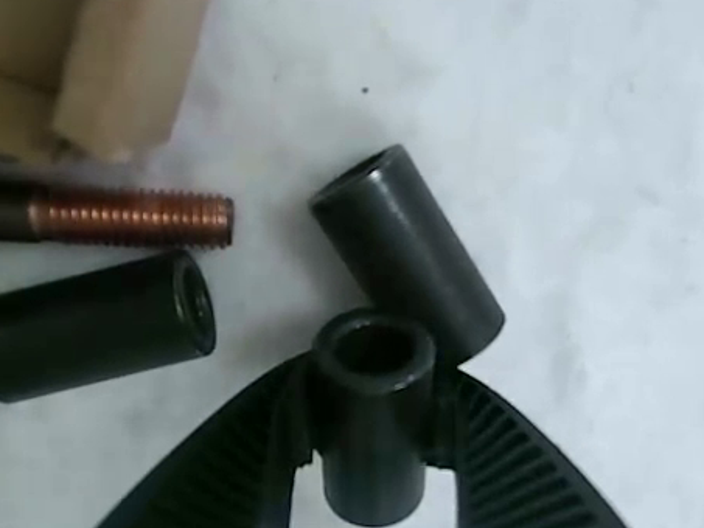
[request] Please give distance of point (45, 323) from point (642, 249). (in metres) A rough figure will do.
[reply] Roughly 0.11 m
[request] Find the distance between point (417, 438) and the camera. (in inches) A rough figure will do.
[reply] Roughly 5 in
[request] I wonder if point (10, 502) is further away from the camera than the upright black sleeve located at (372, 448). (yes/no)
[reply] Yes
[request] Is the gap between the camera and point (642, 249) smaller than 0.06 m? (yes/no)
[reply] No
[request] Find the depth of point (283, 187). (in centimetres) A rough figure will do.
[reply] Roughly 13 cm
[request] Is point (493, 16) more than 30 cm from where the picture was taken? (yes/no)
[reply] No
